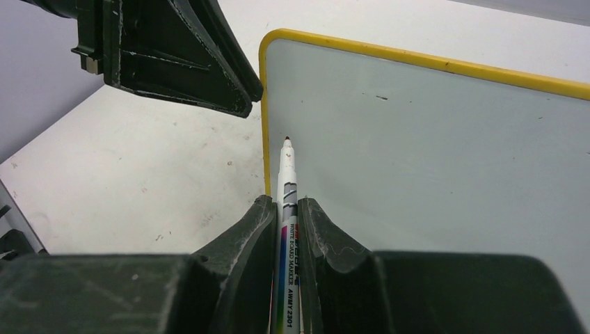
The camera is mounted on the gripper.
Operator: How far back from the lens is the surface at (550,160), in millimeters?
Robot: About 148 mm
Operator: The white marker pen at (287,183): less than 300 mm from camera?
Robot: Yep
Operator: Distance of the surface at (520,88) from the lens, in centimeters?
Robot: About 14.4 cm
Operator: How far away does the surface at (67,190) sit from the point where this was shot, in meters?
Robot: About 0.451 m
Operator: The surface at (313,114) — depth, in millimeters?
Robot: About 212 mm
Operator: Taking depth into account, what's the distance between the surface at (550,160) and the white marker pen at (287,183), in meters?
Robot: About 0.131 m
